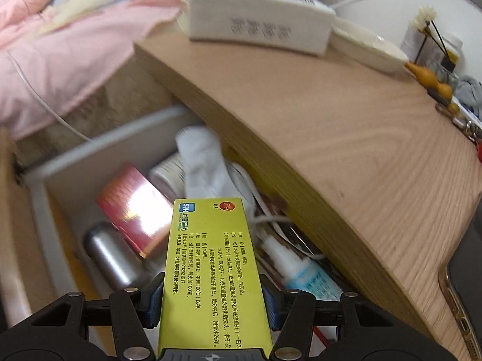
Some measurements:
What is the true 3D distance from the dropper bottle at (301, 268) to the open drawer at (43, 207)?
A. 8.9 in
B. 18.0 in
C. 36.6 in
A
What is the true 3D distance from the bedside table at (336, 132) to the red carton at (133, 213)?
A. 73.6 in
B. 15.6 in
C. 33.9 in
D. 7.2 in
D
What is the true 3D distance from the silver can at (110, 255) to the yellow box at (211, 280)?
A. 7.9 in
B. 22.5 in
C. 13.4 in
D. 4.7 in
D
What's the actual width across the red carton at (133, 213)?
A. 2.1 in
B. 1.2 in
A
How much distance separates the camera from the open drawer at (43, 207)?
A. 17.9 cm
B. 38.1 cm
A
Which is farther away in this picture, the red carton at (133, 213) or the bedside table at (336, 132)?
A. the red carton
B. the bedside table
A
